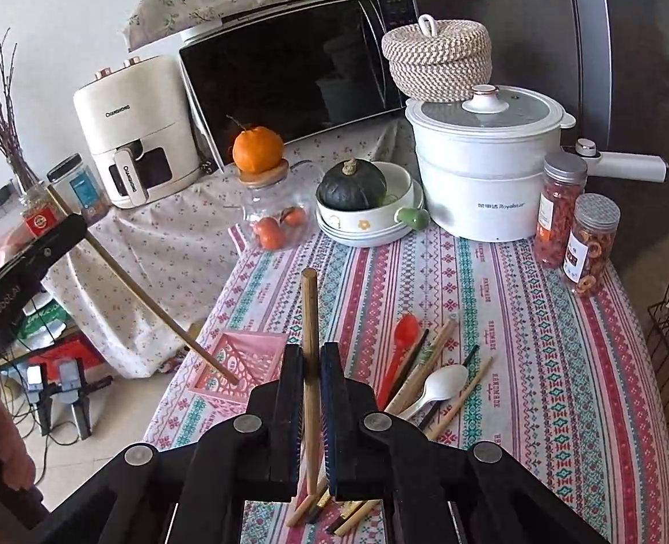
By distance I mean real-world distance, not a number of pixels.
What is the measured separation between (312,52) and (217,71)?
0.557 feet

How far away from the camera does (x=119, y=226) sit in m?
0.644

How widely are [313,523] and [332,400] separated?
0.253 metres

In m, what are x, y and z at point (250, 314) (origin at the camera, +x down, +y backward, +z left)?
(0.059, -0.479, 0.116)

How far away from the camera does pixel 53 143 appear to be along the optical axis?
26.93 inches

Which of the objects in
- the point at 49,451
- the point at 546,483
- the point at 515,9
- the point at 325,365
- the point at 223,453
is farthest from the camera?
the point at 49,451

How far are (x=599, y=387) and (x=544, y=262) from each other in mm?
194

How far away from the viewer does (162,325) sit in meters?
0.708

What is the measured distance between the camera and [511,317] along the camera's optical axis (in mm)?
380

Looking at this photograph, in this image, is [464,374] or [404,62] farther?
[404,62]

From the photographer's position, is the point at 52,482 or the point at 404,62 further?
the point at 52,482

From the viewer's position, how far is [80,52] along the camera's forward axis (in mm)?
588

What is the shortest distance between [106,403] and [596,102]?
4.260 ft

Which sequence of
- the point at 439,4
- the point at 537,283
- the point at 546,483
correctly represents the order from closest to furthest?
1. the point at 546,483
2. the point at 537,283
3. the point at 439,4

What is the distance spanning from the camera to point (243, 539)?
25.3cm

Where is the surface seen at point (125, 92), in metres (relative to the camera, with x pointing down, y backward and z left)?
(-0.333, -0.512, 0.384)

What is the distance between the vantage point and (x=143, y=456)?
0.064 m

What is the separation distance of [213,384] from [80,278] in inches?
22.48

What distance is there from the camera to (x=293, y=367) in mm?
105

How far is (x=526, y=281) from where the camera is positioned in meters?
0.413

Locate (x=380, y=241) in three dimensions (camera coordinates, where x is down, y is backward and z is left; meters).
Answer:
(-0.044, -0.511, -0.067)

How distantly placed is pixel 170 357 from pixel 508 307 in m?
0.758
